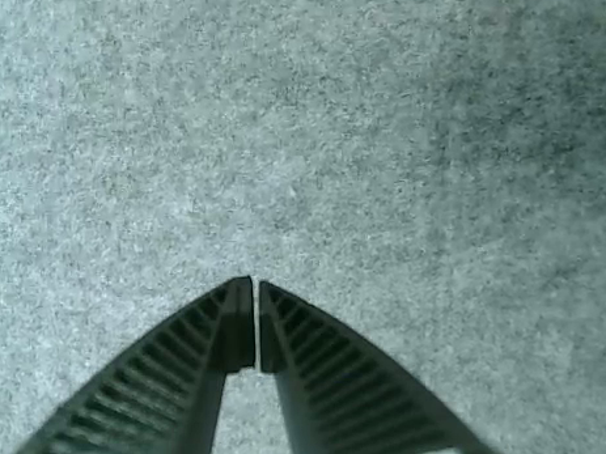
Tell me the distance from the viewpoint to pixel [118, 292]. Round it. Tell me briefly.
In this image, the depth of pixel [118, 292] is roughly 11 inches.

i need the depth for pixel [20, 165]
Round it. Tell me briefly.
From the viewpoint of this photo, pixel [20, 165] is 11 inches away.

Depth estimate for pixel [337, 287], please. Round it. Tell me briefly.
Seen from the camera, pixel [337, 287] lies at a depth of 10 inches.

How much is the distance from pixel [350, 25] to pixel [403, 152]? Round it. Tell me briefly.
Pixel [403, 152] lies at a distance from pixel [350, 25] of about 2 inches.

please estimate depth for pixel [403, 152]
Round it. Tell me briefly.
Looking through the camera, pixel [403, 152] is about 9 inches away.

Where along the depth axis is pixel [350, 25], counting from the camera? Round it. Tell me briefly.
The range from the camera to pixel [350, 25] is 9 inches.

